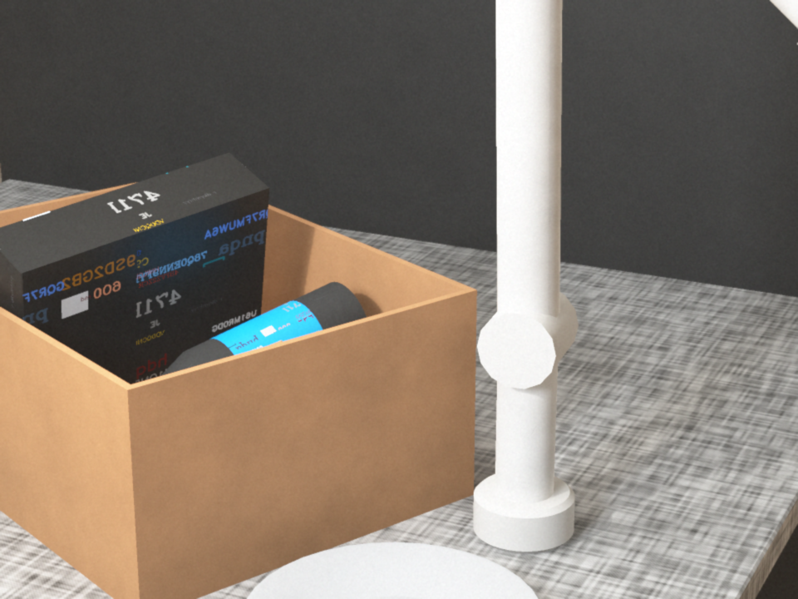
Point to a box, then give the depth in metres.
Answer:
(142, 266), 1.344 metres

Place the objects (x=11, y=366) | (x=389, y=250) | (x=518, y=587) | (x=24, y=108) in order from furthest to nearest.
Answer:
(x=24, y=108) > (x=389, y=250) > (x=11, y=366) > (x=518, y=587)

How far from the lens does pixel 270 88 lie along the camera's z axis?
1992 mm

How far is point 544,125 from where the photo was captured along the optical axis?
120.4 cm

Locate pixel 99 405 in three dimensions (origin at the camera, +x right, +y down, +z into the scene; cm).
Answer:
(-20.0, 7.1, 119.2)

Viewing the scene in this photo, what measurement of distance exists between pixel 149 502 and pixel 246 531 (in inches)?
3.54

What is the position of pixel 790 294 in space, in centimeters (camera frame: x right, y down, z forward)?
(39.6, -0.5, 180.6)

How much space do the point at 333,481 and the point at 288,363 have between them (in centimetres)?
10.8

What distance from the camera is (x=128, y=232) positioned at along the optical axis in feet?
4.33

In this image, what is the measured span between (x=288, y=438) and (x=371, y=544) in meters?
0.10

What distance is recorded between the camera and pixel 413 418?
132.6 centimetres

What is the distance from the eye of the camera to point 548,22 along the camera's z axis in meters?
1.18

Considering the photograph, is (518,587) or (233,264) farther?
(233,264)

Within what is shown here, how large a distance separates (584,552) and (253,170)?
0.86 metres

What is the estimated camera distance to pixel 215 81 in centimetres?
202.0

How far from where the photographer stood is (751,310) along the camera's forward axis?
176.8 centimetres

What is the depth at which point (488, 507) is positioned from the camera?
129.9 cm

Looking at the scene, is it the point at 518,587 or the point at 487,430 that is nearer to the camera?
the point at 518,587
